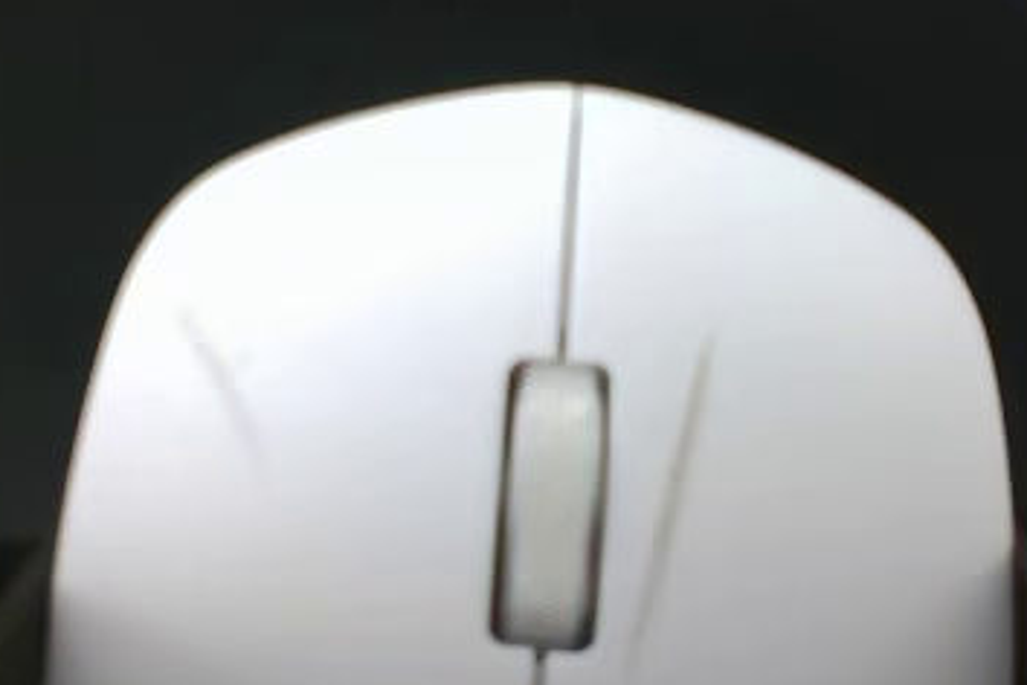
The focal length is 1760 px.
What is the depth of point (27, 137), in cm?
16.6
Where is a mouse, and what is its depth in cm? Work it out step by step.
Location: (541, 468)
Edges: (71, 467), (1008, 467)
Size in the image = 1008 - 71 = 937 px
Actual size: about 6.1 cm
Depth = focal length * actual size / size in the image = 1760 * 6.1 / 937 = 11.5 cm
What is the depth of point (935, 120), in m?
0.174
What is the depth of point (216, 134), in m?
0.168
